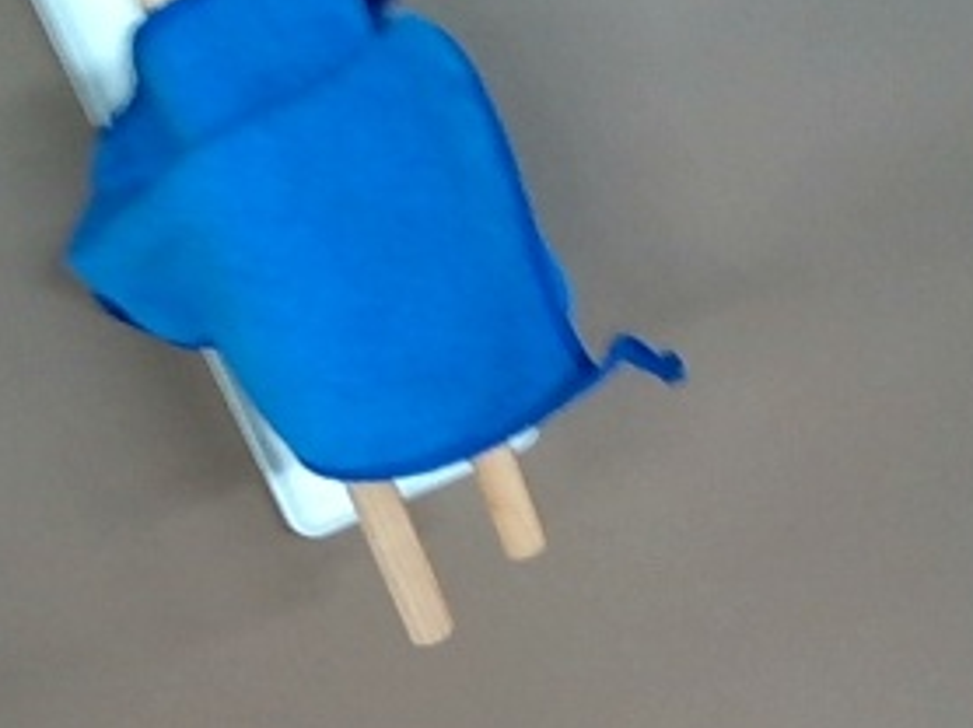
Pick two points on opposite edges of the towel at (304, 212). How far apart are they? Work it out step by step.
Real span: about 14.6 cm
Edges: (160, 7), (474, 454)
Span in pixels = sqrt((474 - 160)^2 + (454 - 7)^2) = 546 px
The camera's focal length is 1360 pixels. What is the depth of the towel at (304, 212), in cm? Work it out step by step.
Depth = focal length * real span / span in pixels = 1360 * 14.6 / 546 = 36.4 cm
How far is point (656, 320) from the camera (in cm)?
53.8
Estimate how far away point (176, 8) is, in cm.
33.8
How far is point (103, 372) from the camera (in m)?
0.497
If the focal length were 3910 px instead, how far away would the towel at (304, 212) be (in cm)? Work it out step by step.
Depth = focal length * real span / span in pixels = 3910 * 14.6 / 546 = 104.6 cm
